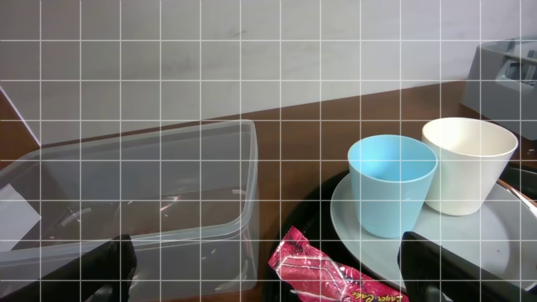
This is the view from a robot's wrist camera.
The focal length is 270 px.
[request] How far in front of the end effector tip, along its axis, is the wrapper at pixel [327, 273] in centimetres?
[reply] 9.7
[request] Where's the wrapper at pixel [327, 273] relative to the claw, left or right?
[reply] right
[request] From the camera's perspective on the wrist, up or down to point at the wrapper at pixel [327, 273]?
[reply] down
